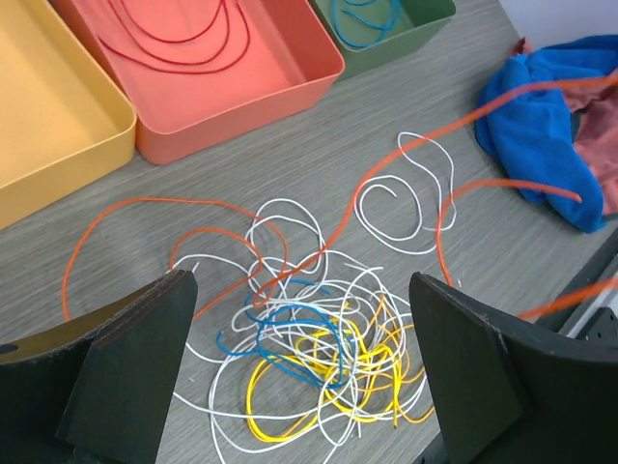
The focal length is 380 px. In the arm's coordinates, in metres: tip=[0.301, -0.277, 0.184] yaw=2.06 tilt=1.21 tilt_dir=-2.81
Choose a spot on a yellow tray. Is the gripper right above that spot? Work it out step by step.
Yellow tray: at (68, 120)
Spot straight below the gripper: (219, 315)
Offset right in the picture ≈ -0.124 m
Offset up in the picture ≈ 0.138 m
Picture right, in the arm's axes = (cos(yaw), sin(yaw)) = (cos(2.06), sin(2.06)) = (-0.470, 0.883)
Picture up, in the arm's axes = (-sin(yaw), cos(yaw)) = (-0.883, -0.470)
Move = offset right * picture right + offset up * picture up = -0.124 * (-0.470, 0.883) + 0.138 * (-0.883, -0.470) = (-0.064, -0.174) m
Target = tip + move = (0.301, -0.277) + (-0.064, -0.174) = (0.237, -0.451) m
Length of the move = sqrt((-0.064)^2 + (-0.174)^2) = 0.185 m
Lined up (within 0.02 m)? 0.185 >= 0.02, so no
